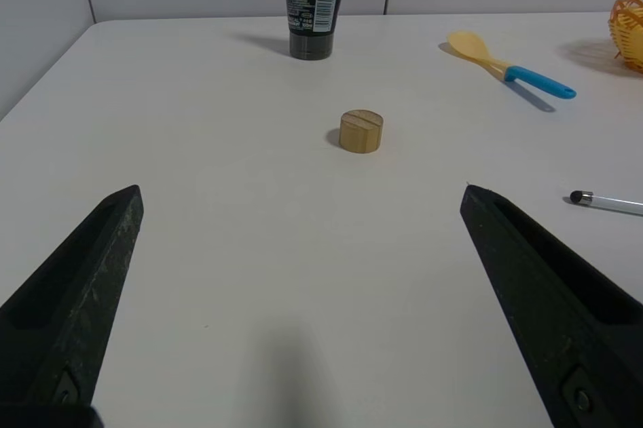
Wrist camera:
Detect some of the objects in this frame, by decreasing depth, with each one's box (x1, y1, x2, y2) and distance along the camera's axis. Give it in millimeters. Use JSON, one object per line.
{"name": "yellow spoon blue handle", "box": [504, 66, 576, 99], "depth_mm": 377}
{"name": "wooden cylinder block", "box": [339, 110, 384, 153], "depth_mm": 325}

